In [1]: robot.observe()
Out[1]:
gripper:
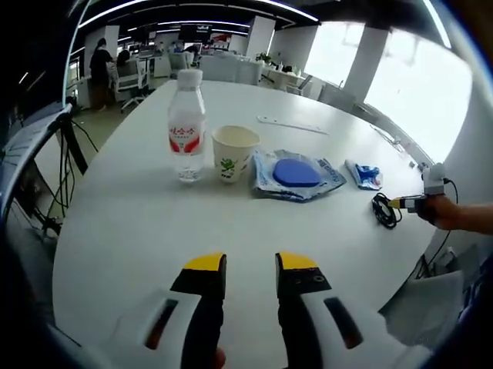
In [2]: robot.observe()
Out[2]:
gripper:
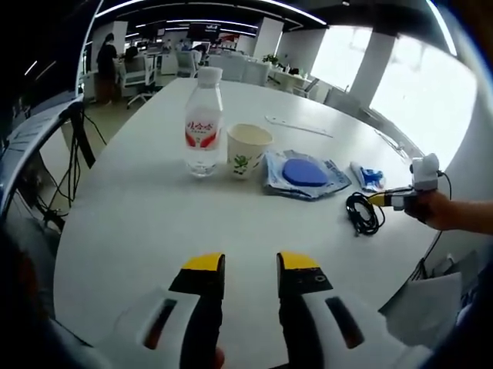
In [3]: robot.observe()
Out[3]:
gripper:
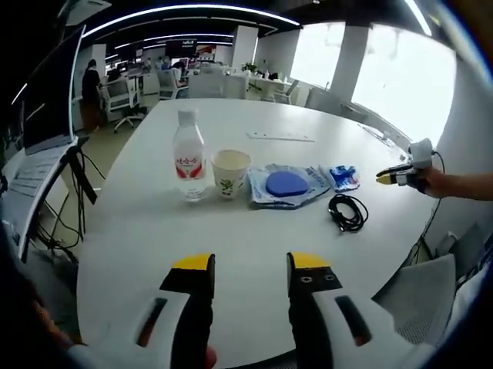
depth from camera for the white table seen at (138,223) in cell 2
Around 18.4cm.
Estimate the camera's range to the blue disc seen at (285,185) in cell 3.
Its depth is about 36.6cm.
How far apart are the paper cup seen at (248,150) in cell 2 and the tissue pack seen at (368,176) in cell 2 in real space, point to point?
It's about 38.1cm.
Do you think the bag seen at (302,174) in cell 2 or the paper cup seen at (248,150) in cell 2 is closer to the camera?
The paper cup is nearer.
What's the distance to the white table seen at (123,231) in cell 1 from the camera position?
17.0cm.
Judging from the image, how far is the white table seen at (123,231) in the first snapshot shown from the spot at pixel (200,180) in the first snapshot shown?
Around 15.6cm.
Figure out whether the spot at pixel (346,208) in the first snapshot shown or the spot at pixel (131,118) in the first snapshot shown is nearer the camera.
the spot at pixel (346,208) in the first snapshot shown
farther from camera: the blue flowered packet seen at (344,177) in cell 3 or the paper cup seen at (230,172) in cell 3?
The blue flowered packet is more distant.
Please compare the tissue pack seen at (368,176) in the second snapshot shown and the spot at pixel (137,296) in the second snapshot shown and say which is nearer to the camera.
It looks like the spot at pixel (137,296) in the second snapshot shown is nearer.
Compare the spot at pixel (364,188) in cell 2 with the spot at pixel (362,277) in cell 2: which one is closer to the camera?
The spot at pixel (362,277) in cell 2, by the look of it.
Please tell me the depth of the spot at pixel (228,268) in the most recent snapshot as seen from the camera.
It's about 22.1cm away.
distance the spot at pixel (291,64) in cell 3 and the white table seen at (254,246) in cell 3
I'd say 520.6cm.
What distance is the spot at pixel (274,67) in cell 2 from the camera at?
The spot at pixel (274,67) in cell 2 sits about 278.5cm away.
